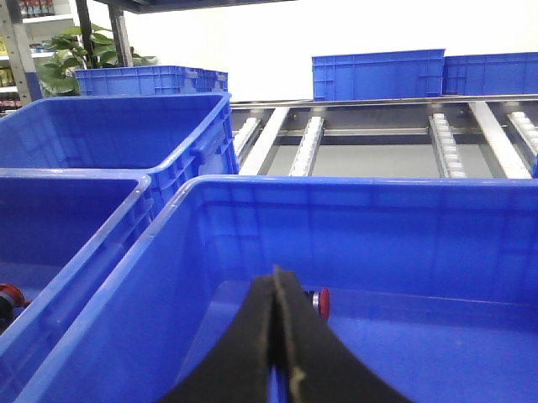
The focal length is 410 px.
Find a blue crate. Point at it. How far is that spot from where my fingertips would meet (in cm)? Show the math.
Where the fingertips would meet: at (277, 305), depth ≈ 11.7 cm
Blue crate: at (392, 75), depth ≈ 138.4 cm
Ahead = object depth − fingertip depth = 138.4 − 11.7 = 126.7 cm
Right of the fingertips ≈ 41.8 cm
Down from the fingertips ≈ -42.1 cm
Total distance = √(ahead² + right² + down²) = √(126.7² + 41.8² + (-42.1)²) = 139.9 cm
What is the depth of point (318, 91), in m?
1.463
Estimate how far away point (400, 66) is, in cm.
137.0
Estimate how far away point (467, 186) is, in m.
0.421
